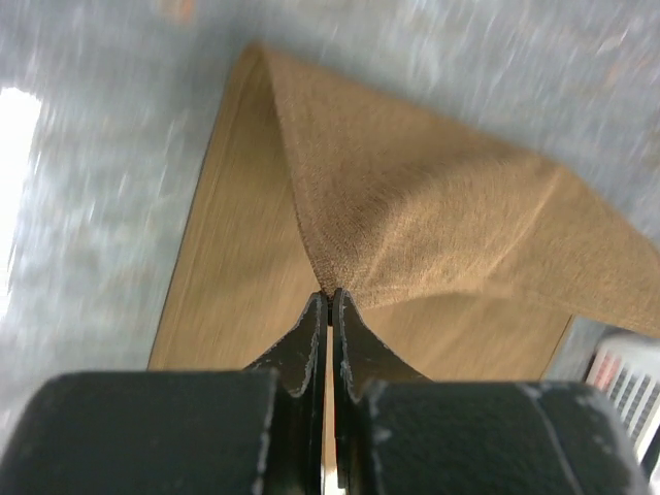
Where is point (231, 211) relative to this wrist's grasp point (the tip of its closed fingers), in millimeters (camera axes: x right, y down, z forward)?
(-64, -42, 104)

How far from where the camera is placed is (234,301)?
0.28m

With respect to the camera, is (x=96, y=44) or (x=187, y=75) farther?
(x=187, y=75)

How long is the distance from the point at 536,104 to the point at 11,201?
0.38 meters

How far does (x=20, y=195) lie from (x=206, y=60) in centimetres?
11.7

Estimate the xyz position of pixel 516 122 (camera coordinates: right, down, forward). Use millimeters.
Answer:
(155, -109, 345)

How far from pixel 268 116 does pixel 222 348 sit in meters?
0.16

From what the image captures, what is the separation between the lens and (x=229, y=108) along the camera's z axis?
232 mm

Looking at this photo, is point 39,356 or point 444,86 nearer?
point 39,356

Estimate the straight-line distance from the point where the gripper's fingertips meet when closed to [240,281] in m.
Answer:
0.14

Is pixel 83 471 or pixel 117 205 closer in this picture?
pixel 83 471

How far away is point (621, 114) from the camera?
0.41 meters

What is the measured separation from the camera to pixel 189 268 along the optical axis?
253 mm

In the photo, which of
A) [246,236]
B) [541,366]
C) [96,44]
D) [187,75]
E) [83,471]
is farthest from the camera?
[541,366]

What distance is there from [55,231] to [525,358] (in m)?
0.49

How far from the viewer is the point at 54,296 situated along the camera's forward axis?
0.22 metres

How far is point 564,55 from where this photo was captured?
34.5 centimetres

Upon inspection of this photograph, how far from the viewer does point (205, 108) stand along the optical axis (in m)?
0.23

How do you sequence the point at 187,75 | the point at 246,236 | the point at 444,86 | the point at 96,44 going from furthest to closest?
1. the point at 444,86
2. the point at 246,236
3. the point at 187,75
4. the point at 96,44

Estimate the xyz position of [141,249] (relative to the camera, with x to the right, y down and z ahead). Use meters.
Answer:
(-0.114, 0.000, 0.236)

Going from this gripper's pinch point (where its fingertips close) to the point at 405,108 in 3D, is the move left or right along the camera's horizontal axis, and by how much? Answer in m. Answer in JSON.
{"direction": "right", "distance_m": 0.050}

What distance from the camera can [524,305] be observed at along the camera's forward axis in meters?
0.44

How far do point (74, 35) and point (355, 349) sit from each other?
0.20 meters

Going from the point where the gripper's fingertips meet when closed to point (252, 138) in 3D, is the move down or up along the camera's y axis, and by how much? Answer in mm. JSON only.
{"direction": "up", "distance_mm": 86}

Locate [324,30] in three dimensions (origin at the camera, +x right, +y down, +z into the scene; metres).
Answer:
(-0.007, -0.132, 0.243)

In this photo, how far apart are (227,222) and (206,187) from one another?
0.03 metres

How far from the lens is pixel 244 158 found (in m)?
0.25
